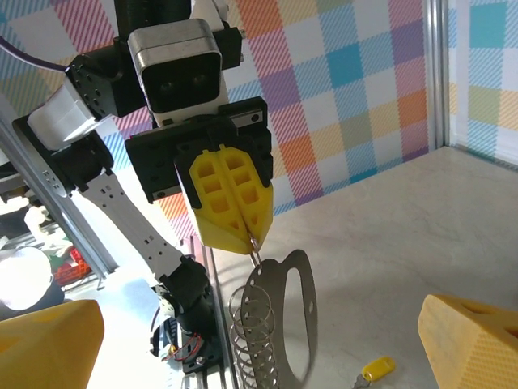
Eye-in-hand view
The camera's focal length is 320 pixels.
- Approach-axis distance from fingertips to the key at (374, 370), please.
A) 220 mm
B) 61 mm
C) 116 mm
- A) 220 mm
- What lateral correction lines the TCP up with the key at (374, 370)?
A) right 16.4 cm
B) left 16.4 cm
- A) right 16.4 cm
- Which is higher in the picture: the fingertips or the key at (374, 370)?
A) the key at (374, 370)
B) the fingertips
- B) the fingertips
